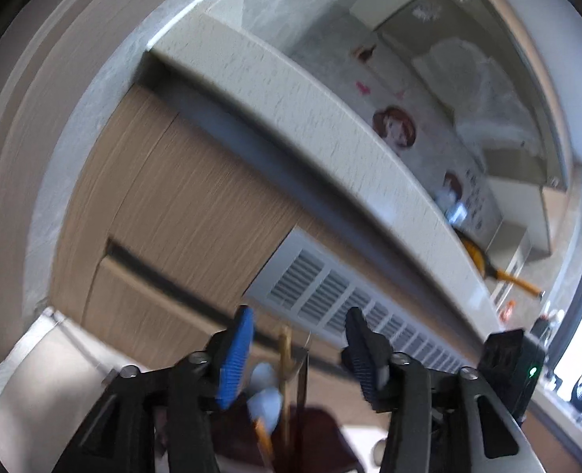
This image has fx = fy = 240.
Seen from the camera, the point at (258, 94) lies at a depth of 5.9 in.
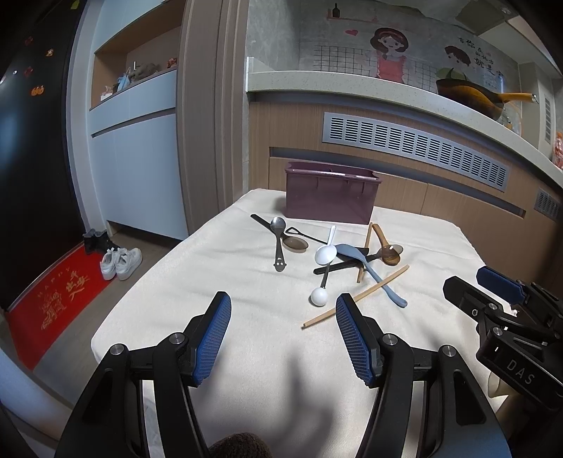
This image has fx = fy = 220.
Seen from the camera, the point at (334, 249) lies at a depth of 12.6 in.
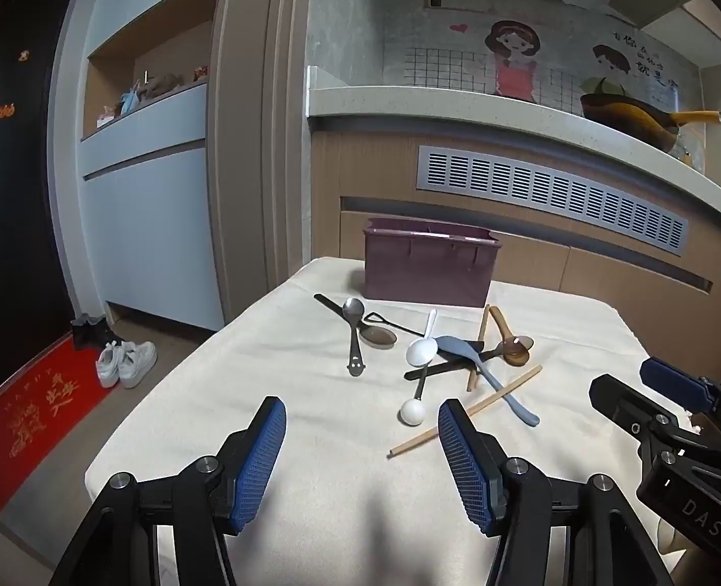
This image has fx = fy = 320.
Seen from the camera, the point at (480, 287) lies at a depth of 16.6 in.
